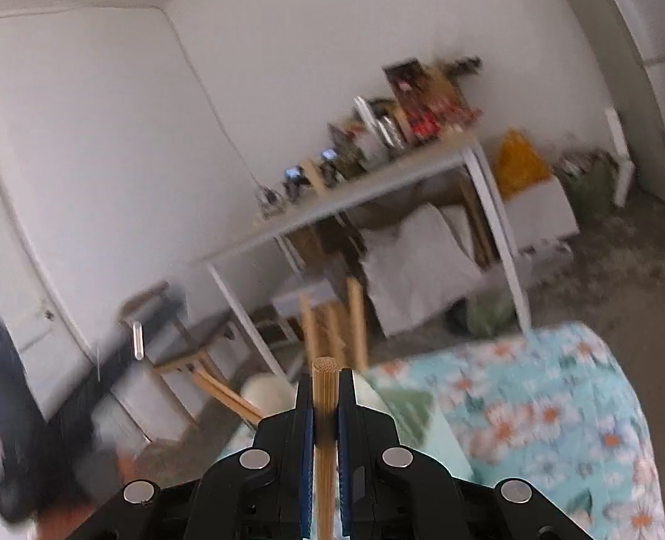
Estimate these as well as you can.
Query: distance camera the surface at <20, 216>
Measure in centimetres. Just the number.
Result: 145
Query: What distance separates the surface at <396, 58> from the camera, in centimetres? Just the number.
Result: 205
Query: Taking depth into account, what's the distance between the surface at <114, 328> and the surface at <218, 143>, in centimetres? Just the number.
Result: 162
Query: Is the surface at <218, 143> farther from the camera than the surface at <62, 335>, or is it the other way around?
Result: surface at <218, 143>
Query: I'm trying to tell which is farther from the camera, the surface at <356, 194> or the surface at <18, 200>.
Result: surface at <18, 200>
